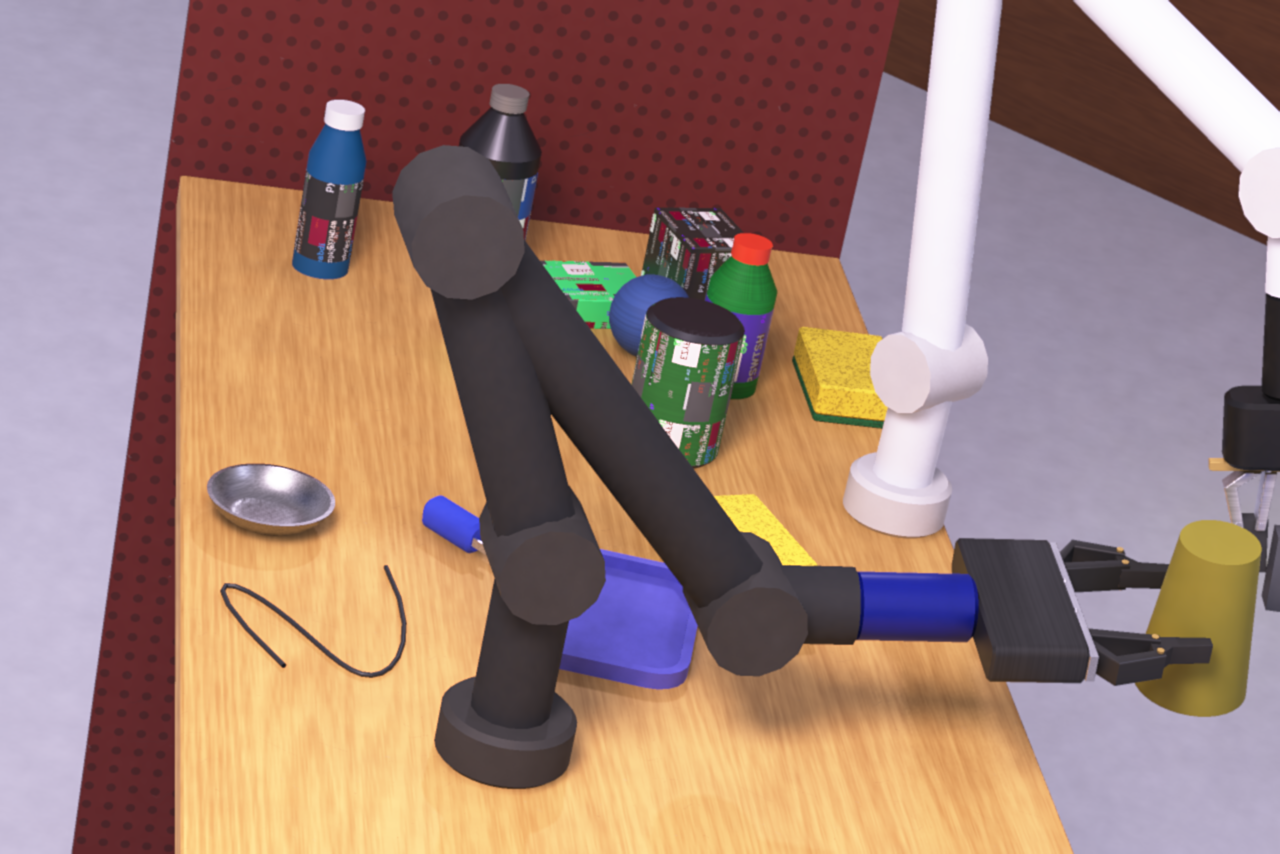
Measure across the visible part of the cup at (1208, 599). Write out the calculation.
Real span ≈ 12.7 cm
Edges: (1185, 714), (1224, 522)
Span in the image = √((1224 − 1185)² + (714 − 522)²) = 196 px
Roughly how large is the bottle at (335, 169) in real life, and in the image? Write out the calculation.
Real span ≈ 14.4 cm
Edges: (317, 277), (347, 101)
Span in the image = √((347 − 317)² + (277 − 101)²) = 179 px
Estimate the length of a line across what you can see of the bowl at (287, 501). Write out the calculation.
Real span ≈ 8.6 cm
Edges: (208, 492), (333, 507)
Span in the image = √((333 − 208)² + (507 − 492)²) = 126 px
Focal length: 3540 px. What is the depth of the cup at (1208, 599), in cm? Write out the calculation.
Distance from the camera = focal length × real span / span in the image = 3540 × 12.7 / 196 = 229.4 cm
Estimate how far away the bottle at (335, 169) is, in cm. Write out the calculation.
Distance from the camera = focal length × real span / span in the image = 3540 × 14.4 / 179 = 284.8 cm
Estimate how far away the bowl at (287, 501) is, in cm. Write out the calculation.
Distance from the camera = focal length × real span / span in the image = 3540 × 8.6 / 126 = 241.6 cm
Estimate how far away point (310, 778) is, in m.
2.16
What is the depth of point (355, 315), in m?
2.76
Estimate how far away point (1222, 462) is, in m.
2.35
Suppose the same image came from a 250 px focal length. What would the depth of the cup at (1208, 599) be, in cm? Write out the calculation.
Distance from the camera = focal length × real span / span in the image = 250 × 12.7 / 196 = 16.2 cm
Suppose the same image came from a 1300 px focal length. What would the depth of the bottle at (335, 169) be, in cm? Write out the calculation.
Distance from the camera = focal length × real span / span in the image = 1300 × 14.4 / 179 = 104.6 cm
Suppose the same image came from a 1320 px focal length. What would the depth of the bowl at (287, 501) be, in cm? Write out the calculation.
Distance from the camera = focal length × real span / span in the image = 1320 × 8.6 / 126 = 90.1 cm
